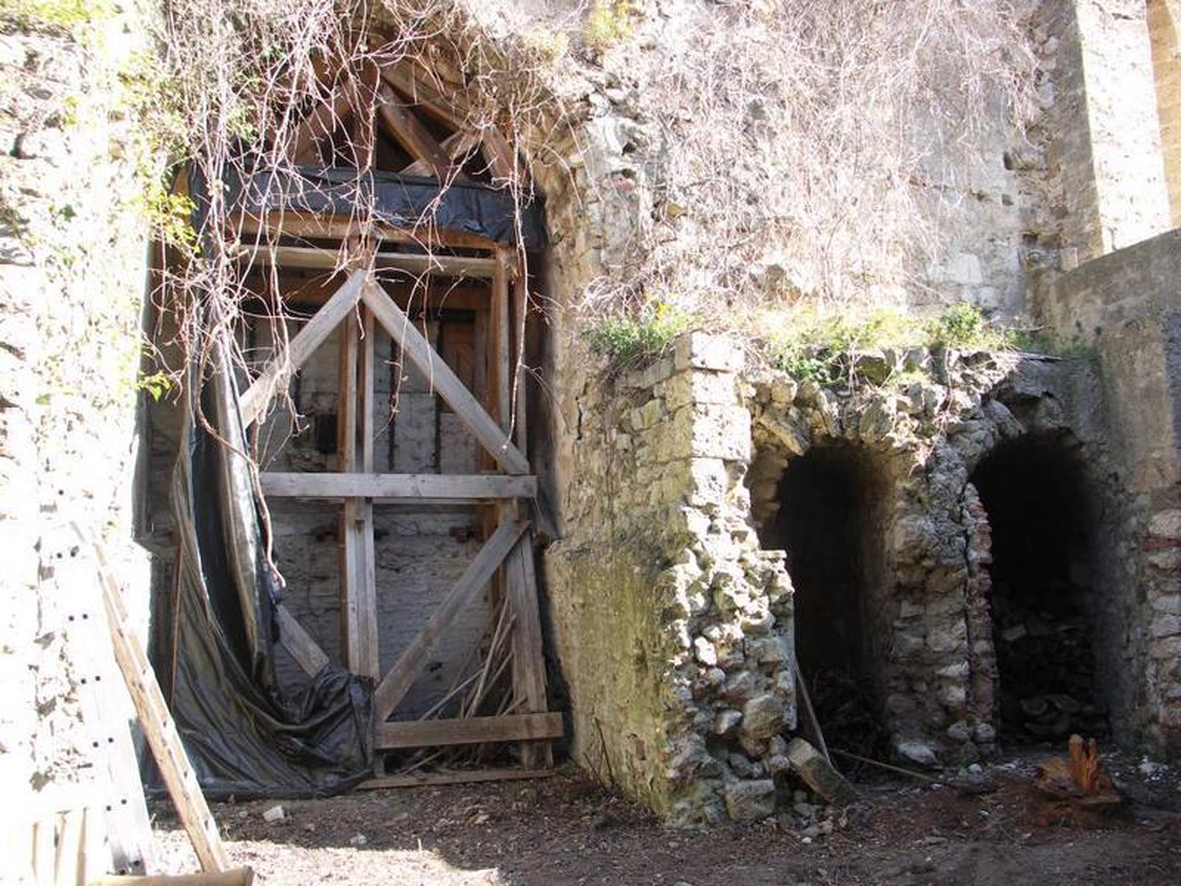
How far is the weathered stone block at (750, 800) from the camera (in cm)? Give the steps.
Opposite edges: (724, 799), (776, 799)
Real size ≈ 25.7 cm
Size in the image = 776 - 724 = 52 px
Focal length ≈ 1070 px
Distance from the camera = focal length × real size / size in the image = 1070 × 25.7 / 52 = 528.8 cm
